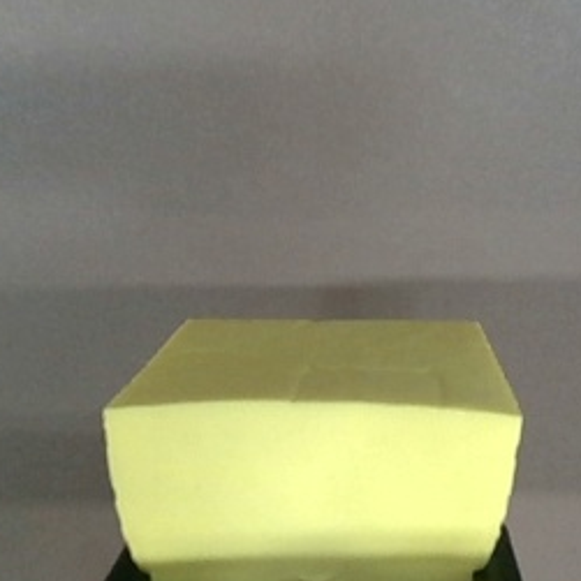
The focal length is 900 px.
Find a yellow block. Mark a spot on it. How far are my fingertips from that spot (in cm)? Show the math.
Where the fingertips would meet: pixel (319, 565), depth ≈ 16.4 cm
Yellow block: pixel (313, 468), depth ≈ 13.0 cm
Ahead = object depth − fingertip depth = 13.0 − 16.4 = -3.4 cm
Right of the fingertips ≈ 0.1 cm
Down from the fingertips ≈ -2.6 cm
Distance = √(ahead² + right² + down²) = √((-3.4)² + 0.1² + (-2.6)²) = 4.3 cm
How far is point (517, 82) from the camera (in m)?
0.23
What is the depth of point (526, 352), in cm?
24.2
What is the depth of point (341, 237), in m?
0.24
